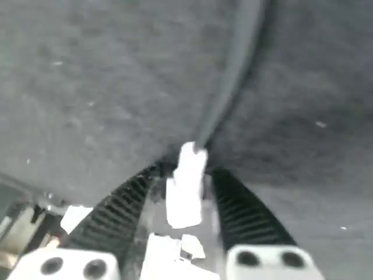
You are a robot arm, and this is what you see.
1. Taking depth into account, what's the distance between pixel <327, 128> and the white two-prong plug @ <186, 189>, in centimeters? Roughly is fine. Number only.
6
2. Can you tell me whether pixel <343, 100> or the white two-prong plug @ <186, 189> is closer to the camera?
pixel <343, 100>
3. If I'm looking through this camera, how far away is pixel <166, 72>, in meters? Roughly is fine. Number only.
0.08
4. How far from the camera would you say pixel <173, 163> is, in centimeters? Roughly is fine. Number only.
12
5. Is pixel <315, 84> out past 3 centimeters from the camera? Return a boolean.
True
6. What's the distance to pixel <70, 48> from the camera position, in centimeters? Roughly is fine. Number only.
8
